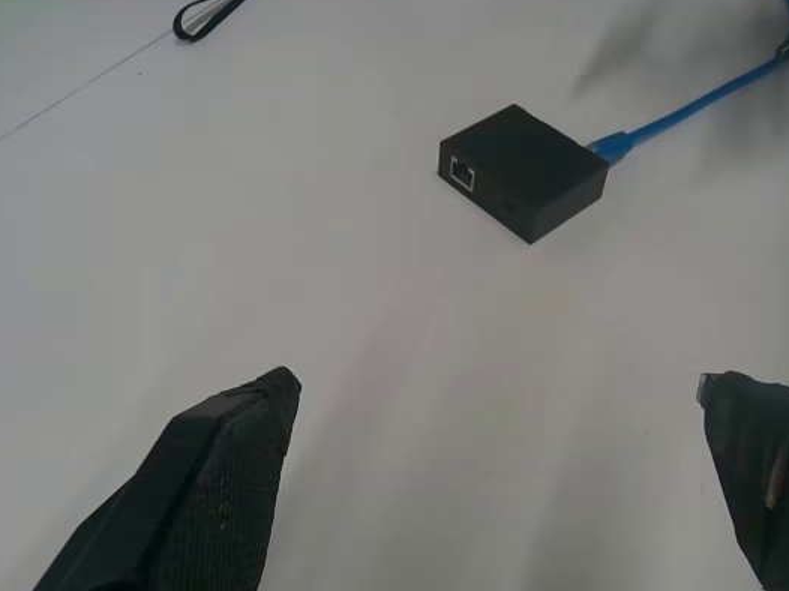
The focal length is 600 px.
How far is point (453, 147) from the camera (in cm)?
23.5
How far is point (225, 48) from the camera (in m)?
0.306
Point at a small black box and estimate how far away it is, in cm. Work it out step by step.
Position in the image: (510, 162)
Endpoints: (468, 128), (577, 210)
Span in pixels = √((577 - 468)² + (210 - 128)²) = 136 px
True span ≈ 5.6 cm
Distance = focal length · true span / span in pixels = 600 · 5.6 / 136 = 24.7 cm
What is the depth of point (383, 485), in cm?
17.1
